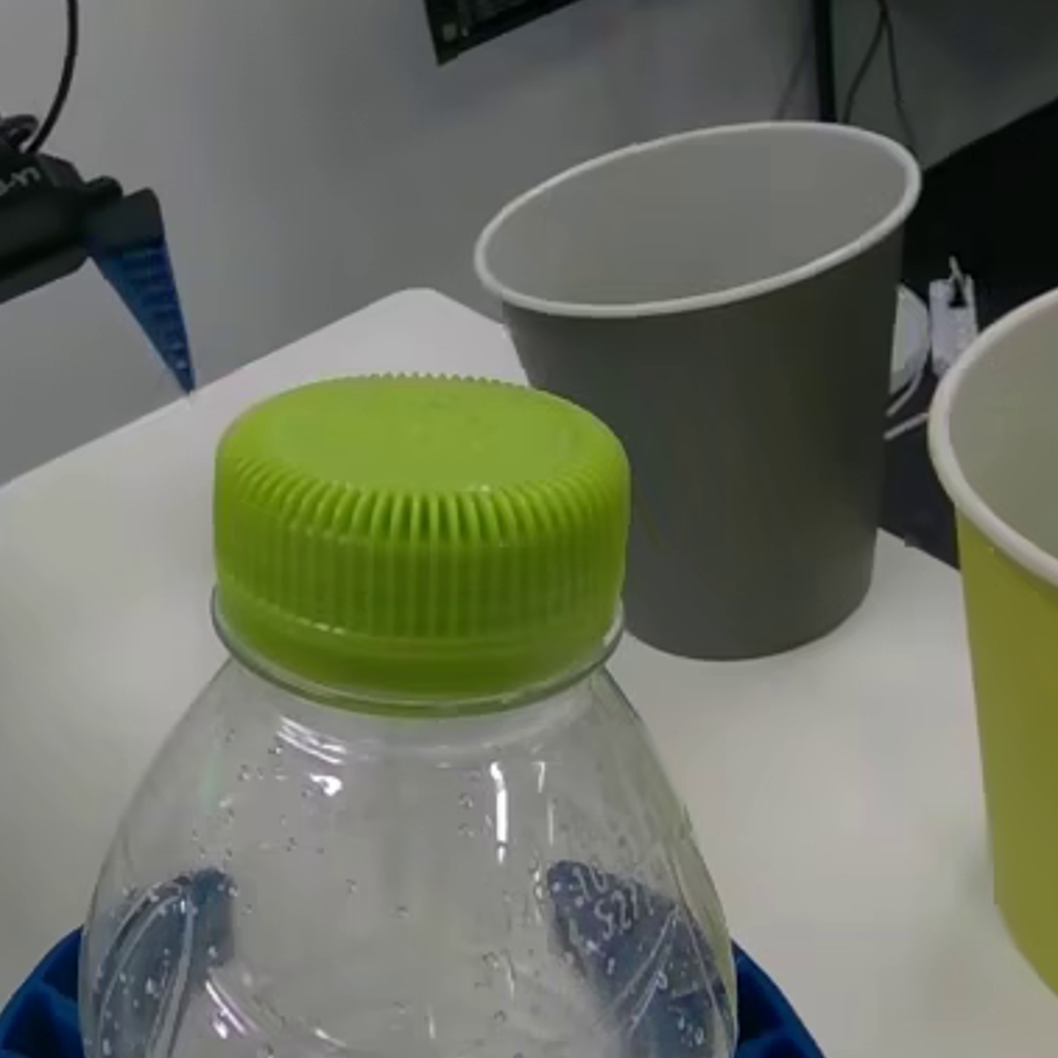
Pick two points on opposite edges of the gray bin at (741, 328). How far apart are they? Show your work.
Physical size ≈ 27.7 cm
Opposite edges: (663, 140), (861, 602)
Apparent size = sqrt((861 - 663)^2 + (602 - 140)^2) = 503 px
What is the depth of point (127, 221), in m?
0.506
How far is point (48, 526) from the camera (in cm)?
94.7
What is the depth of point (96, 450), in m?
1.039
